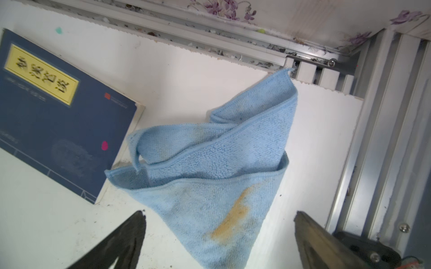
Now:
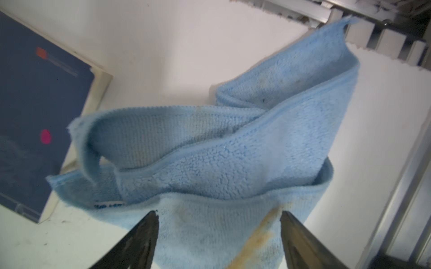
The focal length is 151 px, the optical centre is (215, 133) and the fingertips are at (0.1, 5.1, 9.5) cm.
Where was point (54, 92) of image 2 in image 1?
[112, 118]
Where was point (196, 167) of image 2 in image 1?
[196, 159]
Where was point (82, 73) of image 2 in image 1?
[130, 106]
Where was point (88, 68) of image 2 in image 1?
[133, 103]
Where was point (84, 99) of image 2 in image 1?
[129, 122]
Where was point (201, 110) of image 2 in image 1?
[199, 125]
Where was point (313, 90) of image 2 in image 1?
[268, 111]
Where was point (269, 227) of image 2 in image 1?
[246, 202]
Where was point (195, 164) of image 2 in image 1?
[196, 158]
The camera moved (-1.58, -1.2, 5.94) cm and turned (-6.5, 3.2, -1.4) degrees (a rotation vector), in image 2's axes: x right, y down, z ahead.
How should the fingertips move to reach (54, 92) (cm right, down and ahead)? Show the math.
In image 1: (112, 118)
Lens distortion: small
With the camera's turn undone = (112, 118) rotated by (6.5, -3.2, 1.4) degrees = (98, 97)
Disparity in x = 98 − 54 = 44 px
Pixels from centre = 98 − 215 = -117 px
Depth = (focal length × move right − pixels from centre × move ahead) / disparity = (151 × (-1.58) − (-117) × 5.94) / 44 = (-238.58 − (-694.98)) / 44 = 456.4 / 44 = 10.4 cm
Right of the camera = (x − centre x) × depth / focal length = (54 − 215) × 10.4 / 151 = -11.1 cm
Down from the camera = (y − centre y) × depth / focal length = (92 − 133) × 10.4 / 151 = -2.8 cm
Offset = (right, down, depth) − fingertips = (-11.1, -2.8, 10.4) − (0.1, 5.1, 9.5) = (-11.2, -7.9, 0.9) cm
Between the fingers? no
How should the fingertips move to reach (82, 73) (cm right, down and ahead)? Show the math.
In image 1: (130, 106)
Lens distortion: small
With the camera's turn undone = (130, 106) rotated by (6.5, -3.2, 1.4) degrees = (117, 84)
Disparity in x = 117 − 82 = 35 px
Pixels from centre = 117 − 215 = -98 px
Depth = (focal length × move right − pixels from centre × move ahead) / disparity = (151 × (-1.58) − (-98) × 5.94) / 35 = (-238.58 − (-582.12)) / 35 = 343.54 / 35 = 9.8 cm
Right of the camera ≈ -8.7 cm
Down from the camera ≈ -3.6 cm
Offset = (right, down, depth) − fingertips = (-8.7, -3.6, 9.8) − (0.1, 5.1, 9.5) = (-8.8, -8.7, 0.3) cm
Between the fingers? no
